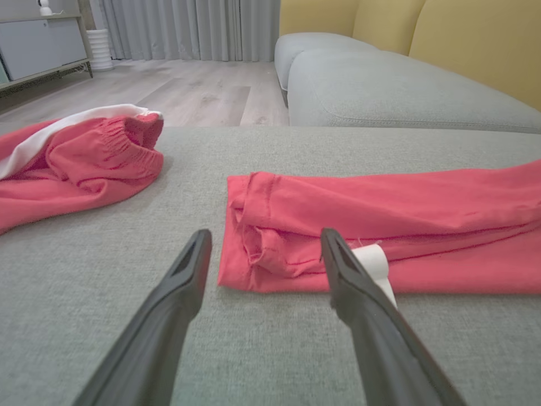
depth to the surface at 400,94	0.653 meters
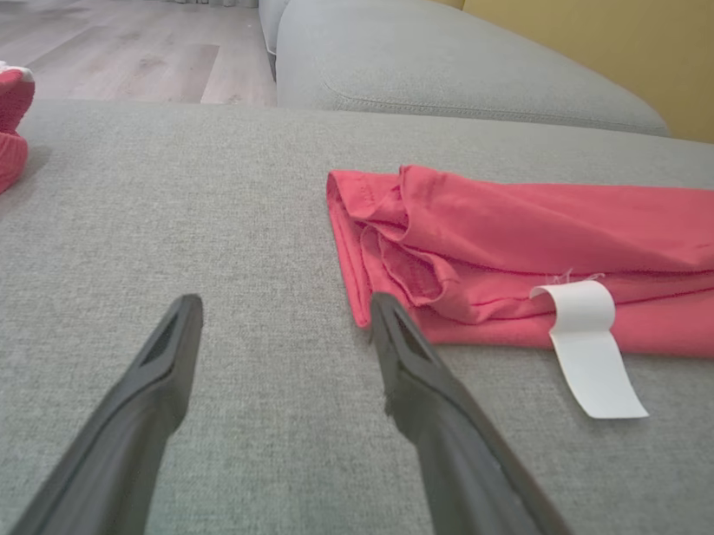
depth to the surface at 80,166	0.232 meters
